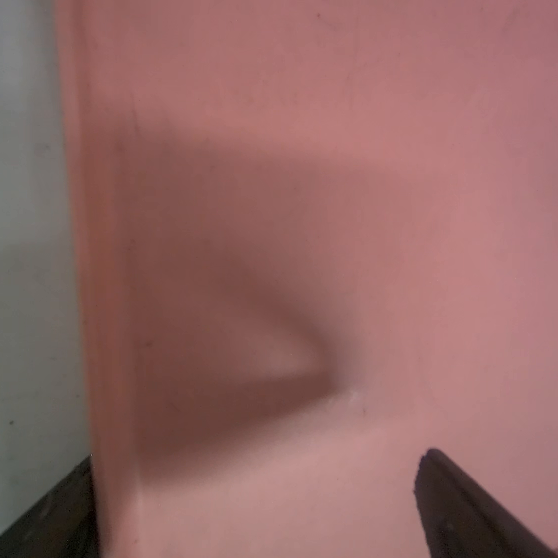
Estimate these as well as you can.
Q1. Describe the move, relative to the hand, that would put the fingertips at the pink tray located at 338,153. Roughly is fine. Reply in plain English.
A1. The arm brings its fingertips to the pink tray located at 338,153 by translating the gripper 0.02 metres to the right, 0.07 metres up and 0.05 metres forward.

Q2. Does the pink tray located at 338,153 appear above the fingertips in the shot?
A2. Yes.

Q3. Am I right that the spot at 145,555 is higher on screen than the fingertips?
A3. No.

